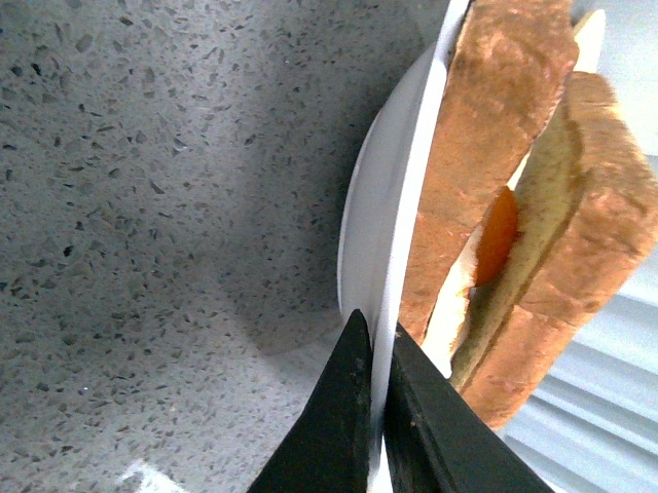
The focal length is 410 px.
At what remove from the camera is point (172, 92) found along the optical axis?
95 millimetres

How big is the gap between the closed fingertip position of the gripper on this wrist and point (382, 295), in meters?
0.028

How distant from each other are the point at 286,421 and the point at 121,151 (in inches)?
5.10

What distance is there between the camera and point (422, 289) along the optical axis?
0.355 ft

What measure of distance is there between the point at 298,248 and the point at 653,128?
0.435 meters

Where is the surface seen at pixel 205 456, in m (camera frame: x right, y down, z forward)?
(-0.043, 0.071, 0.143)

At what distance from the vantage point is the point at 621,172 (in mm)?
100

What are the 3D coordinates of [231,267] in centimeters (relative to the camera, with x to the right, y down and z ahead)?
(-2.9, 0.4, 12.3)

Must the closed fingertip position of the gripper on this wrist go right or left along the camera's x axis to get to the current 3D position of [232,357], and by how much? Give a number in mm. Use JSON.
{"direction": "left", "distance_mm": 42}

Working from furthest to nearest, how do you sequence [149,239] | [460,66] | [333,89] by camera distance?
[333,89] > [149,239] > [460,66]

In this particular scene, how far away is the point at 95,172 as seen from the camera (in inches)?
3.42

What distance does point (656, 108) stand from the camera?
1.278 feet

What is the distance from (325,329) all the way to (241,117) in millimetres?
95

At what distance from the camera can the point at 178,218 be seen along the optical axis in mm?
106

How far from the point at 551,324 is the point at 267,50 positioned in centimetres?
10.9

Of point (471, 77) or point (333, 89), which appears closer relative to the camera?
point (471, 77)

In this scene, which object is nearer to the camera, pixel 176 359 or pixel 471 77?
pixel 471 77

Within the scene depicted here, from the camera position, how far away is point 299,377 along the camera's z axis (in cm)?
17.0

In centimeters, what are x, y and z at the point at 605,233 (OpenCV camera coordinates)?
(6.6, -0.5, 9.7)

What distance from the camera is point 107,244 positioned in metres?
0.094

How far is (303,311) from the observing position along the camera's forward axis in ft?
0.515

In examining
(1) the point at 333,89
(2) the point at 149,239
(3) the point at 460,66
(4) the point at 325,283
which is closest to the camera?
(3) the point at 460,66

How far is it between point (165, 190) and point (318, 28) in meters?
0.066

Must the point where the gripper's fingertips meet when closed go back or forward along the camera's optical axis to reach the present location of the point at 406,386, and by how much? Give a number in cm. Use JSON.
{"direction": "back", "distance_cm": 2.8}

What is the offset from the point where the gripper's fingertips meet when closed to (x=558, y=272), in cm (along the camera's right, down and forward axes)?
(5.0, -1.3, 0.4)

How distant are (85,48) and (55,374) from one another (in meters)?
0.071
